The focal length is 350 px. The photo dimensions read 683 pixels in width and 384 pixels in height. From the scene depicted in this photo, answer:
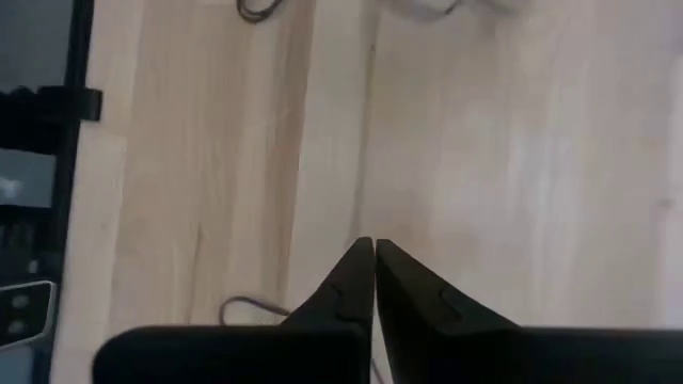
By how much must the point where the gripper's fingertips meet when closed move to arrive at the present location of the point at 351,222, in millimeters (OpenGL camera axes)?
(-4, -1, -129)

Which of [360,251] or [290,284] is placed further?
[290,284]

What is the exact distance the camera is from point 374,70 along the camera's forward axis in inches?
9.47

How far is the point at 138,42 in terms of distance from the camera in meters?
0.273

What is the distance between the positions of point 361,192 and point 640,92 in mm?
185

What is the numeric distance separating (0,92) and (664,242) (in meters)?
0.504

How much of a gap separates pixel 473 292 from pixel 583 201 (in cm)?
9.0

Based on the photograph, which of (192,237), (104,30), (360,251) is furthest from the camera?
(104,30)

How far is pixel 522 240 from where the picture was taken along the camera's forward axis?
220 millimetres

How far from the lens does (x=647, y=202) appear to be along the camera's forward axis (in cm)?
20.9

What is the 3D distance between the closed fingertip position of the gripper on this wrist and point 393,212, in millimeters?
127

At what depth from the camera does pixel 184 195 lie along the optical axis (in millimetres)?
260

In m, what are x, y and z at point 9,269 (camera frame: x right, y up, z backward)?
(-0.230, -0.052, -0.237)

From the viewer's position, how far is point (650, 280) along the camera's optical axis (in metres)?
0.207

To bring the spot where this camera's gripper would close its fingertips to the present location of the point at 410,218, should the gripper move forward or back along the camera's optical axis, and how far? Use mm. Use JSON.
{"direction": "forward", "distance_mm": 123}

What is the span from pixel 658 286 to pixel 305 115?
0.247 m

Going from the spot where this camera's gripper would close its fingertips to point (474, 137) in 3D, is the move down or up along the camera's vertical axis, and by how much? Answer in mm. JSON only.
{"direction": "up", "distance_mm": 56}

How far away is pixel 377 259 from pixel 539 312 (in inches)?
7.05

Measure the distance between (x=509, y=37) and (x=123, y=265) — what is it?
324mm

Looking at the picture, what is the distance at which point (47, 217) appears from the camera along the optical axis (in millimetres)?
271

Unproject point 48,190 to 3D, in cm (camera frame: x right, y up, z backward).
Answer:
(-23.8, 0.3, -27.7)

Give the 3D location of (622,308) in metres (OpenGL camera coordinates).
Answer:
(0.171, -0.070, -0.209)

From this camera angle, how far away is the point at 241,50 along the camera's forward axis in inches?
10.15

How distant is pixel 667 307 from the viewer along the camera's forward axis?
205mm

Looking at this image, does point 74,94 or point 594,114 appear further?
point 74,94

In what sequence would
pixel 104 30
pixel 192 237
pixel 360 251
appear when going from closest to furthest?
pixel 360 251
pixel 192 237
pixel 104 30

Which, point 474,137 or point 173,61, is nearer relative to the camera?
point 474,137
